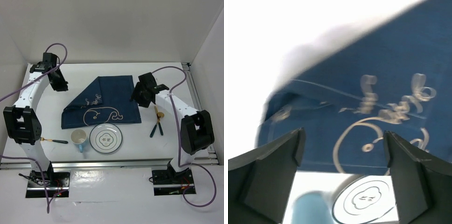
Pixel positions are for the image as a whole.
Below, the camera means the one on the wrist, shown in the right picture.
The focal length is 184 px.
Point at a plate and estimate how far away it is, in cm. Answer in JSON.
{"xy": [364, 203], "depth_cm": 44.2}
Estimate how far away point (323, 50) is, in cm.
24.2
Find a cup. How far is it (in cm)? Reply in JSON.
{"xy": [309, 210], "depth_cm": 33.0}
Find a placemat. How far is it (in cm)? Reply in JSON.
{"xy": [397, 70], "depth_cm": 29.2}
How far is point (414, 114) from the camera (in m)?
0.350
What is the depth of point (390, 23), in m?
0.252
